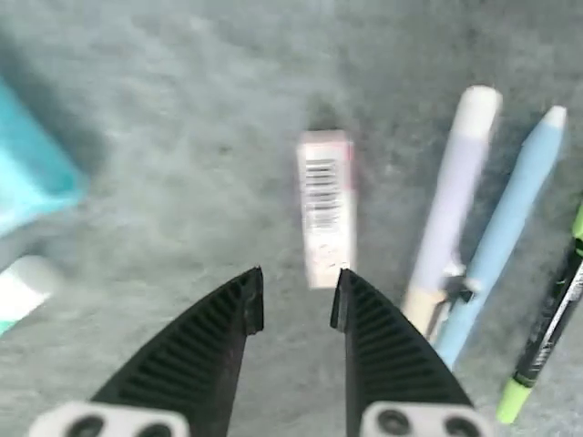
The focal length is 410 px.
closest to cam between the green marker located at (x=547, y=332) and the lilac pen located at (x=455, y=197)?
the lilac pen
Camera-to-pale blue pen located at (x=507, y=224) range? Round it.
16 cm
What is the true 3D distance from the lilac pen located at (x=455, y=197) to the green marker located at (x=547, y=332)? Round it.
8 cm
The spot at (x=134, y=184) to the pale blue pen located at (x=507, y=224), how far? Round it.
15 cm
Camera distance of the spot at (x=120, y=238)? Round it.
18 cm
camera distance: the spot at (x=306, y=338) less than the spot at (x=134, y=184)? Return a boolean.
false
